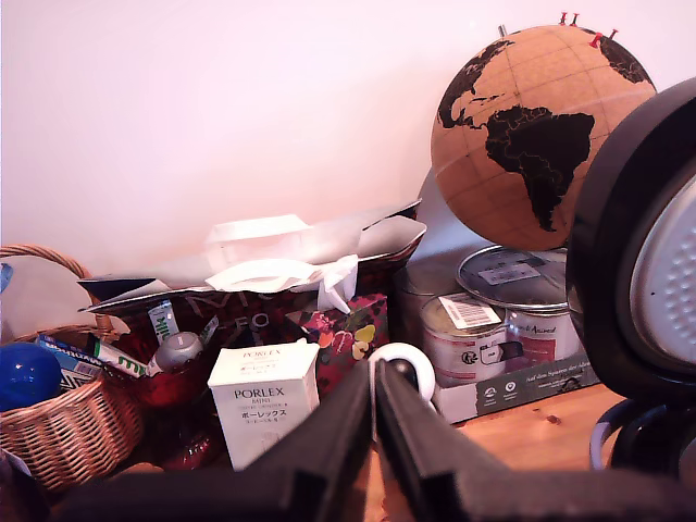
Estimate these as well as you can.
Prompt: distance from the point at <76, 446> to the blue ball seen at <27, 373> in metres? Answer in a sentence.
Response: The distance separating the point at <76, 446> and the blue ball seen at <27, 373> is roughly 0.083 meters.

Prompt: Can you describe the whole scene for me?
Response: A cluttered wooden surface stands against a pale wall, with a wicker basket of assorted items on the left, a small white box near the middle and tins in a cardboard tray on the right. A globe with dark continents sits above the tins, and a large black object with a light, dotted face fills the right edge. The dark jaws of a gripper reach in from the bottom.

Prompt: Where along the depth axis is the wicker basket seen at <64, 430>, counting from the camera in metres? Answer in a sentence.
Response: Seen from the camera, the wicker basket seen at <64, 430> lies at a depth of 0.465 meters.

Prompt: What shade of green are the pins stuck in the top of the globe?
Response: They aren't green; they're red.

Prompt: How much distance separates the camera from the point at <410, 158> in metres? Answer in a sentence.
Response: The estimated depth of the point at <410, 158> from the camera is 0.696 meters.

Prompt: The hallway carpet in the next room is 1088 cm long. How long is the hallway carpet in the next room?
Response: 1088 cm

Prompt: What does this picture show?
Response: It shows a gripper in front of a crowded wooden surface holding a basket, a boxed item, bags, tins and a globe.

